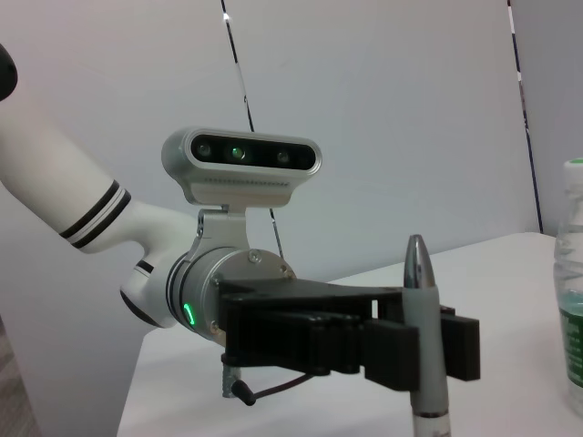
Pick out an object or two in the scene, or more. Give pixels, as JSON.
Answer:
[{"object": "pen", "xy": [421, 336]}]

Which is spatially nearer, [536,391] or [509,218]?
[536,391]

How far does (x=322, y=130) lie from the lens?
2.539ft

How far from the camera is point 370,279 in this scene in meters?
0.769

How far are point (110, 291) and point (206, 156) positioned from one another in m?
0.517

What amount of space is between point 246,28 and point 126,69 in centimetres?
16.7

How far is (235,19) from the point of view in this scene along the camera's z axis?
0.734 m

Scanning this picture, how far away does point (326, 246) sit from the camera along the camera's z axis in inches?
31.68

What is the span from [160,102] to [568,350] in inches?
22.53

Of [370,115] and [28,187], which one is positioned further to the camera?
[370,115]

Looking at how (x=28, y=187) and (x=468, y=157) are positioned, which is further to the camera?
(x=468, y=157)

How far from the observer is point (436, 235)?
82.2cm

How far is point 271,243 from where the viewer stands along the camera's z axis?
0.796m

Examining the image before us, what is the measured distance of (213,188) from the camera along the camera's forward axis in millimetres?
325

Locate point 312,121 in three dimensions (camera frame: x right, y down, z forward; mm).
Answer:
(21, -138, 770)

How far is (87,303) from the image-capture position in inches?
29.95

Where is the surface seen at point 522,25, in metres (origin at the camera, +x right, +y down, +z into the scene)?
(0.307, -0.265, 0.760)

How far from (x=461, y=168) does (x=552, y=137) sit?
12.5 centimetres
